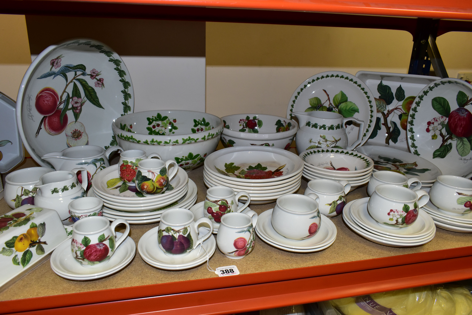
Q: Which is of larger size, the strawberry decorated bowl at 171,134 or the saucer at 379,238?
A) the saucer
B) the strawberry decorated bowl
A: B) the strawberry decorated bowl
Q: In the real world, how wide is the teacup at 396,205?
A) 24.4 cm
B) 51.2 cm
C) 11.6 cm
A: C) 11.6 cm
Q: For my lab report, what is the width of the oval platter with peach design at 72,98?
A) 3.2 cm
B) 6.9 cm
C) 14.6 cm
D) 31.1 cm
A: D) 31.1 cm
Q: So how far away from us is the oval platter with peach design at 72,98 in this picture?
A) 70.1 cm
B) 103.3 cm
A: B) 103.3 cm
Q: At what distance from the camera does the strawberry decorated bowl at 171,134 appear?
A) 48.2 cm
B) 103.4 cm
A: B) 103.4 cm
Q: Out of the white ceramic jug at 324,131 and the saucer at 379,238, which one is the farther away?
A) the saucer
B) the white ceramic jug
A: B) the white ceramic jug
